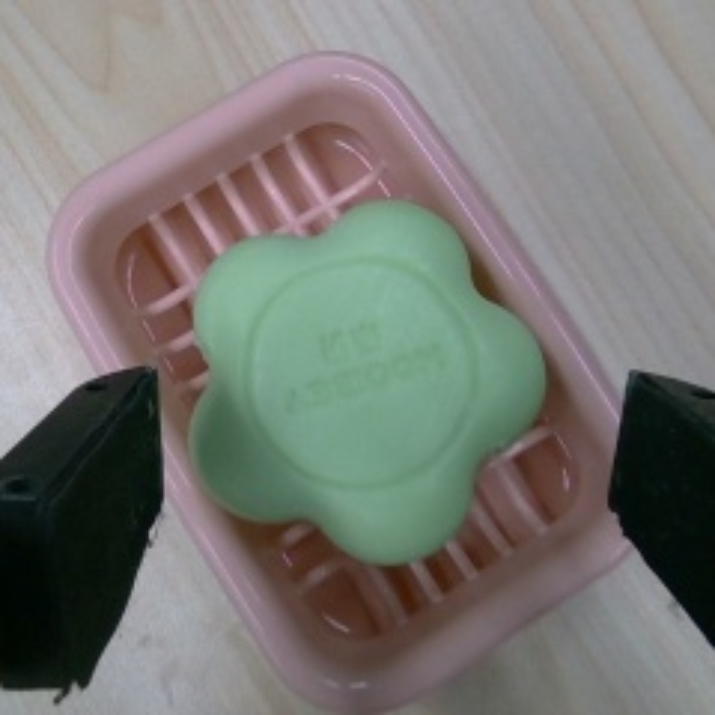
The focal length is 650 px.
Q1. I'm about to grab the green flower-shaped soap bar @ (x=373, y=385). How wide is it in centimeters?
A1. about 6.2 cm

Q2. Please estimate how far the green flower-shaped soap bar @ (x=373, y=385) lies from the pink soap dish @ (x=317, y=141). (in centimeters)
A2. about 6.6 cm

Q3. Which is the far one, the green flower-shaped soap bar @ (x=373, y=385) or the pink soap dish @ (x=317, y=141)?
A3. the pink soap dish

